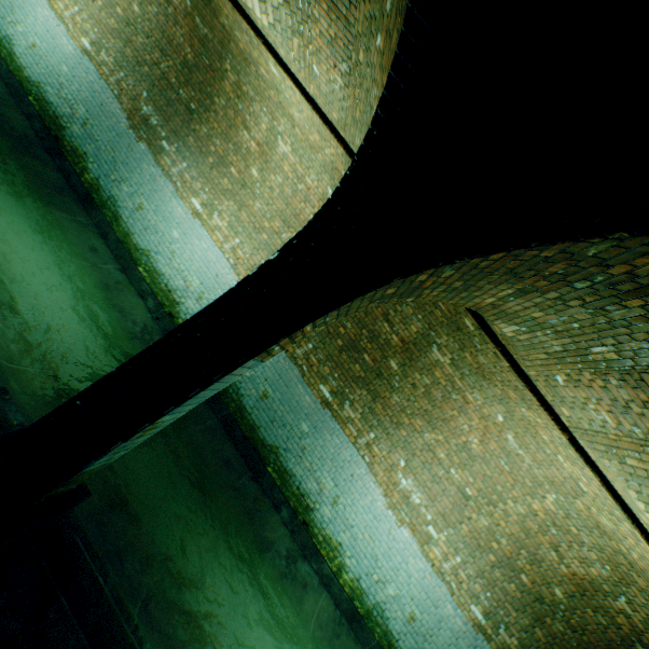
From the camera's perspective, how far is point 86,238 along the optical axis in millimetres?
7104

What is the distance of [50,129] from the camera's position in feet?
26.4

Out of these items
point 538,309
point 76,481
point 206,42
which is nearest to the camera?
point 76,481

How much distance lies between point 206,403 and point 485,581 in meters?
6.34

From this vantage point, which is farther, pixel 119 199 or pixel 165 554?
pixel 119 199

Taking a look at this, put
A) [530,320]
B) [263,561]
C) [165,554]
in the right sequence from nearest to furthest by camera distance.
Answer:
1. [530,320]
2. [165,554]
3. [263,561]

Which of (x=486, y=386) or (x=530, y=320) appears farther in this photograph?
(x=486, y=386)

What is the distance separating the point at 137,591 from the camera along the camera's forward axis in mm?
3086

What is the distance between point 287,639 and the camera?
5.11 metres

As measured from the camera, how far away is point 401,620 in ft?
21.2

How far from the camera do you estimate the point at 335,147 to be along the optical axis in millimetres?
5218

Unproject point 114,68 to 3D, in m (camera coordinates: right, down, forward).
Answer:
(-4.95, -6.06, 8.28)

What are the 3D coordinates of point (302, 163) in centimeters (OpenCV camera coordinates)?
(-42, -310, 664)

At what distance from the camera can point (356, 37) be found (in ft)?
11.6

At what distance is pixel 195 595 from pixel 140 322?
15.5 ft

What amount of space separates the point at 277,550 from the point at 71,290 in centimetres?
568

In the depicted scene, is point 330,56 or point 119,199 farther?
point 119,199

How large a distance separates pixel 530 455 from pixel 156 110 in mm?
10476

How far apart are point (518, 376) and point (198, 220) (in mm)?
6901

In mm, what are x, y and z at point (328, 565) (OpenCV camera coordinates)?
(81, 4552, 6535)

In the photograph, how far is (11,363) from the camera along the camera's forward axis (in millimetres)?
3432

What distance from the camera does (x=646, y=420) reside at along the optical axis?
3.17m

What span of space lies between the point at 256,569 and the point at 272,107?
7979 mm
